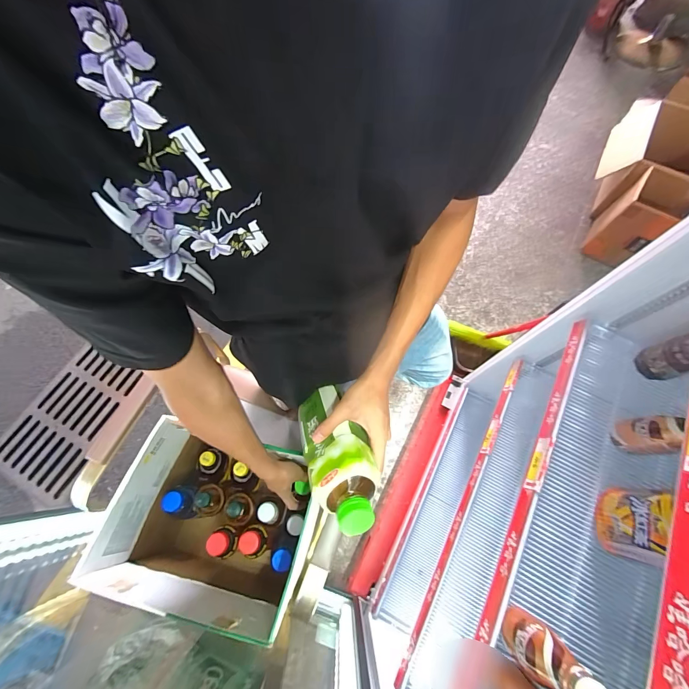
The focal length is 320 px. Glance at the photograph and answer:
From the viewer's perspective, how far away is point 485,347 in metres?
1.610

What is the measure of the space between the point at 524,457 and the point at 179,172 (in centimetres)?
92.6

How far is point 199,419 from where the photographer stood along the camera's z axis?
41.1 centimetres

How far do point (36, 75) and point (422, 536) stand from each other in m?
1.227

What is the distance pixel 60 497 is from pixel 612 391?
2222 millimetres

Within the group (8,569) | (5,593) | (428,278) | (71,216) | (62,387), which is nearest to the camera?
(71,216)

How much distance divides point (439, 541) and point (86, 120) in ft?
3.986

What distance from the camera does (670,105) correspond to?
1734 mm

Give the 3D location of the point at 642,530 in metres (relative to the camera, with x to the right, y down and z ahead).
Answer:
(0.391, 0.244, 0.414)

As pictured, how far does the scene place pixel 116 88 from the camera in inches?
5.30

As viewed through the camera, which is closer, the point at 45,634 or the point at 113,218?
the point at 113,218

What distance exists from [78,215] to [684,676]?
49.2 cm

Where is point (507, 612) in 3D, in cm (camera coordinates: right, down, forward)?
(22.8, 37.6, 44.2)

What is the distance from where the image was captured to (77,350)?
182.8cm

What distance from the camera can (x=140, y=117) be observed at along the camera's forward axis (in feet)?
0.478

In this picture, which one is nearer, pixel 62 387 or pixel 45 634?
pixel 45 634

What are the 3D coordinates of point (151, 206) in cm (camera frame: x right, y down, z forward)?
(-11.2, -8.0, 18.2)

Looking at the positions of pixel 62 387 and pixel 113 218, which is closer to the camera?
pixel 113 218

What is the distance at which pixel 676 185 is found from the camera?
1.504 m

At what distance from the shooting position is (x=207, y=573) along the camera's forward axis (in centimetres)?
74.2

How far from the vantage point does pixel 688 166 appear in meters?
1.626

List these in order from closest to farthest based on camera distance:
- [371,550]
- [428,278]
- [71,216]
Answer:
[71,216]
[428,278]
[371,550]
